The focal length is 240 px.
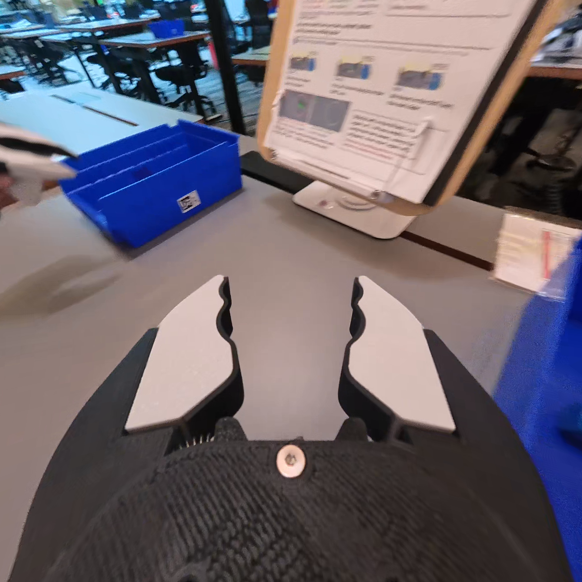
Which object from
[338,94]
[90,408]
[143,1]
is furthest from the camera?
[143,1]

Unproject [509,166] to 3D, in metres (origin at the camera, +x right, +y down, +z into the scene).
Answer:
(1.456, -0.827, 1.628)

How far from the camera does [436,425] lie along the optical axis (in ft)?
0.20

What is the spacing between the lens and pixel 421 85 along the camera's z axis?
0.27 metres

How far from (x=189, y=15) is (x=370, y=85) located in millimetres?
4112

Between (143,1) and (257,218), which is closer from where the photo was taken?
(257,218)

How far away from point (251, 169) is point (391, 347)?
0.63 metres

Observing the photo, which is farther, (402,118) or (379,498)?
(402,118)

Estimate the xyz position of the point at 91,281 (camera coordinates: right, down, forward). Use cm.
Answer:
(-32.1, -1.6, 39.4)

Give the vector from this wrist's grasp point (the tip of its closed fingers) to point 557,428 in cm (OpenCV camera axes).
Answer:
(24.9, 13.6, 8.4)

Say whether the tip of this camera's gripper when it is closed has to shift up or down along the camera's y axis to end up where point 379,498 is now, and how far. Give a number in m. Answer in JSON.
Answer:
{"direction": "down", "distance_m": 0.045}

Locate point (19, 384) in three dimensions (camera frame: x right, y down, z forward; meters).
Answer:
(-0.322, 0.111, 0.290)

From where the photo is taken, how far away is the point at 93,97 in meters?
1.12

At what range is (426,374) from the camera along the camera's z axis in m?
0.07

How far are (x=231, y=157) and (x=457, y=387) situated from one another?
1.759 ft

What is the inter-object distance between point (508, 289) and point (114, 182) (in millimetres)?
736

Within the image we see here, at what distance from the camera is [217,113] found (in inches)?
131.89

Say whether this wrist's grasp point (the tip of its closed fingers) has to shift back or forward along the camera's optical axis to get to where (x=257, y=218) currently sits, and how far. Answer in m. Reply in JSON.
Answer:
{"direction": "forward", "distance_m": 0.330}

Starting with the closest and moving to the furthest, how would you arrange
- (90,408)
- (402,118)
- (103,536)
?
1. (103,536)
2. (90,408)
3. (402,118)

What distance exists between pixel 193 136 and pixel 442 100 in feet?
1.69

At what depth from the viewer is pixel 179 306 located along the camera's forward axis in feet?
0.33

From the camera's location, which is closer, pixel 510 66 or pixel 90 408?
pixel 90 408

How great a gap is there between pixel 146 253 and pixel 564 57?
176.1 centimetres

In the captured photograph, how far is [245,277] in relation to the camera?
1.240 ft

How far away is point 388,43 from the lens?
0.928 ft

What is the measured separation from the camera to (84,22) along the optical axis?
10.967 ft

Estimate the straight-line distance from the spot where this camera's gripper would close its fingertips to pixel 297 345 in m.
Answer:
0.17
